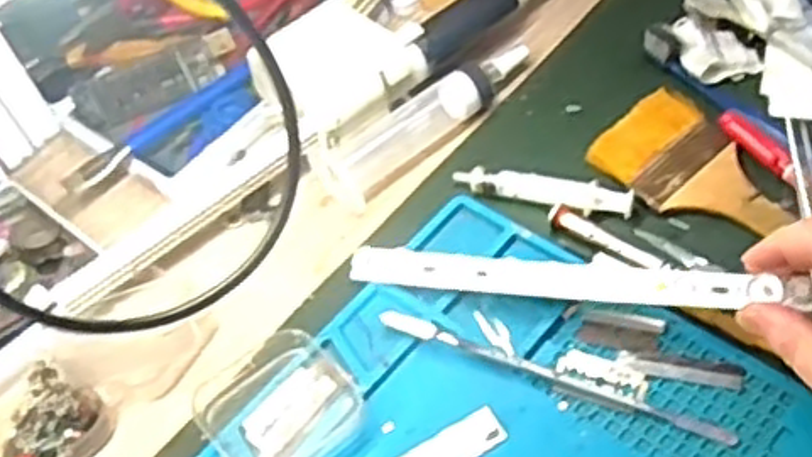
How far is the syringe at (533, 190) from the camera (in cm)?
49.7
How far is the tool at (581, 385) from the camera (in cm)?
43.8
